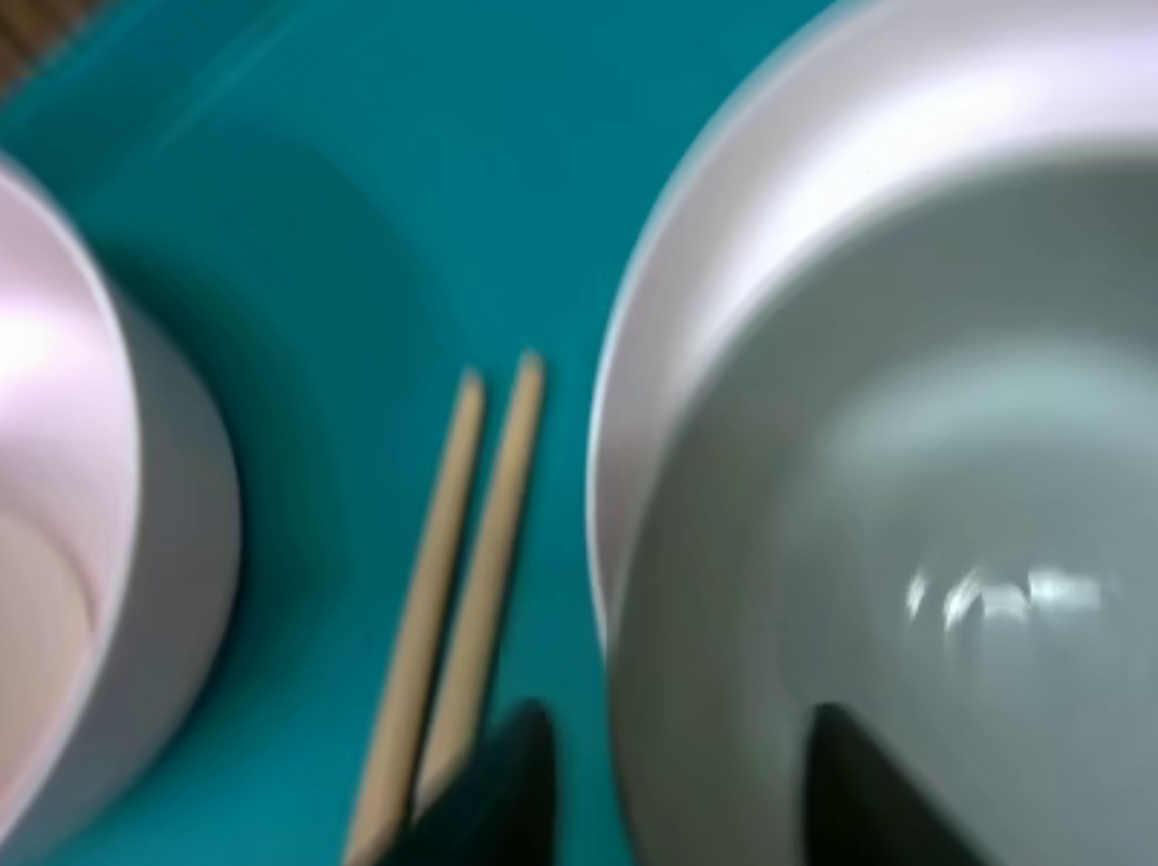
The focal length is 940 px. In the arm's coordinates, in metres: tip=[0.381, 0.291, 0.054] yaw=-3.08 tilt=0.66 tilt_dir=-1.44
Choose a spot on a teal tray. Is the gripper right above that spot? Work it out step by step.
Teal tray: pixel (353, 134)
Spot straight below the gripper: (692, 712)
Error right in the image ≈ -0.067 m
Error up in the image ≈ 0.104 m
Image right, in the arm's axes = (cos(yaw), sin(yaw)) = (cos(-3.08), sin(-3.08)) = (-0.998, -0.062)
Image up, in the arm's axes = (-sin(yaw), cos(yaw)) = (0.062, -0.998)
Move = error right × image right + error up × image up = -0.067 × (-0.998, -0.062) + 0.104 × (0.062, -0.998) = (0.073, -0.100) m
New position = tip + move = (0.381, 0.291) + (0.073, -0.100) = (0.454, 0.191) m
Distance to move = √(0.073² + (-0.100)²) = 0.124 m
Lined up (within 0.02 m)? 0.124 ≥ 0.02, so no
